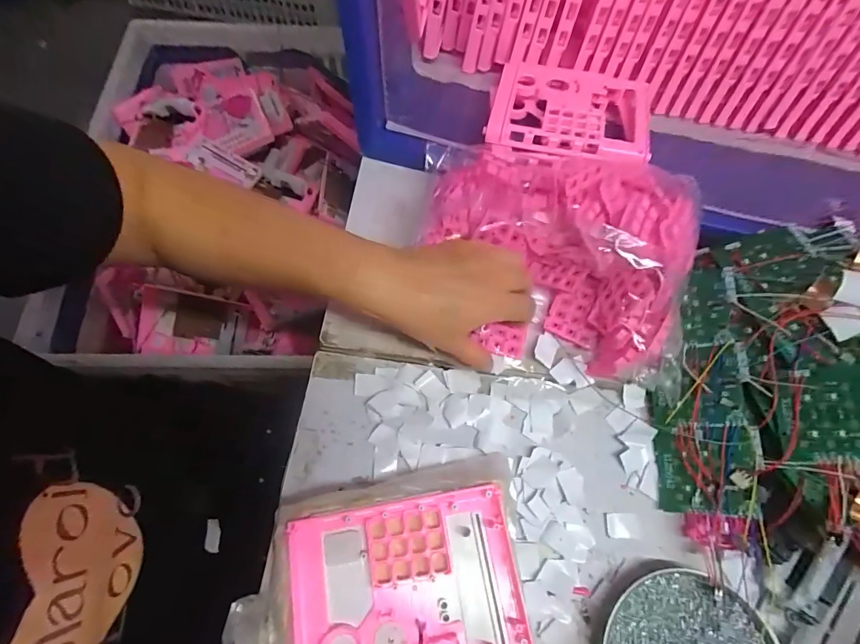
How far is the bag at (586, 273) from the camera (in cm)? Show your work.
Edges: (421, 238), (698, 238)
Actual size ≈ 25.1 cm
Size in pixels = 698 - 421 = 277 px
Focal length ≈ 410 px
Distance = focal length × actual size / size in pixels = 410 × 25.1 / 277 = 37.2 cm
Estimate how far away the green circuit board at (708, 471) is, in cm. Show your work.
Edges: (657, 472), (756, 472)
Actual size ≈ 8.3 cm
Size in pixels = 756 - 657 = 99 px
Distance = focal length × actual size / size in pixels = 410 × 8.3 / 99 = 34.4 cm
